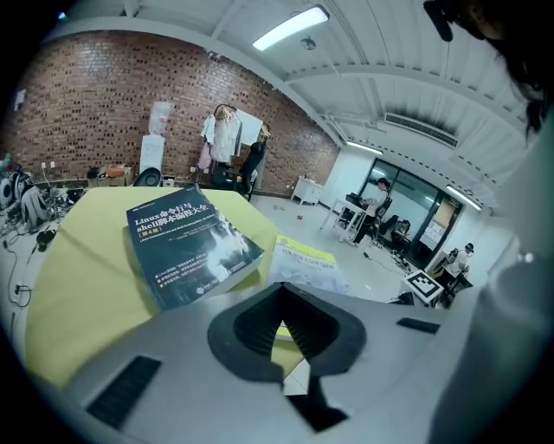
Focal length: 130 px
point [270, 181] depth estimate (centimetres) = 336
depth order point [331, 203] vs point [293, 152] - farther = point [331, 203]
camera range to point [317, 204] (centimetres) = 489
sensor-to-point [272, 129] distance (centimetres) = 260
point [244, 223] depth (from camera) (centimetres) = 41
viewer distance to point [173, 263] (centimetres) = 15
